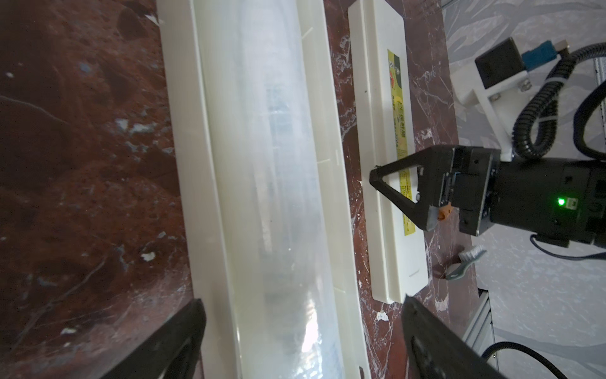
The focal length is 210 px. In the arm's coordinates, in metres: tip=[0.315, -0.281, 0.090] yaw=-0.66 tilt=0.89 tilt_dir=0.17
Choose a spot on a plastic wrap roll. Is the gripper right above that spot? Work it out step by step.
Plastic wrap roll: pixel (249, 33)
Going straight down, the gripper lands at: (233, 275)
Error right in the picture ≈ -0.016 m, ignoring height (the point only appears right of the landing spot because of the viewpoint)
Error up in the picture ≈ 0.140 m
Picture right, in the arm's axes = (cos(yaw), sin(yaw)) = (cos(-0.66), sin(-0.66)) = (0.790, -0.613)
Picture up, in the arm's axes = (-sin(yaw), cos(yaw)) = (0.613, 0.790)
Move = error right × picture right + error up × picture up = -0.016 × (0.790, -0.613) + 0.140 × (0.613, 0.790) = (0.073, 0.120) m
Target = tip + move = (0.315, -0.281) + (0.073, 0.120) = (0.388, -0.161) m
Distance to move = √(0.073² + 0.120²) = 0.140 m
Lined up (within 0.02 m)? 0.140 ≥ 0.02, so no
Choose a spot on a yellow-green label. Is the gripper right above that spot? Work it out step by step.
Yellow-green label: pixel (394, 59)
Going straight down, the gripper lands at: (233, 275)
Error right in the picture ≈ 0.185 m
Error up in the picture ≈ 0.227 m
Picture right, in the arm's axes = (cos(yaw), sin(yaw)) = (cos(-0.66), sin(-0.66)) = (0.790, -0.613)
Picture up, in the arm's axes = (-sin(yaw), cos(yaw)) = (0.613, 0.790)
Move = error right × picture right + error up × picture up = 0.185 × (0.790, -0.613) + 0.227 × (0.613, 0.790) = (0.285, 0.066) m
Target = tip + move = (0.315, -0.281) + (0.285, 0.066) = (0.600, -0.215) m
Distance to move = √(0.285² + 0.066²) = 0.293 m
Lined up (within 0.02 m)? 0.293 ≥ 0.02, so no
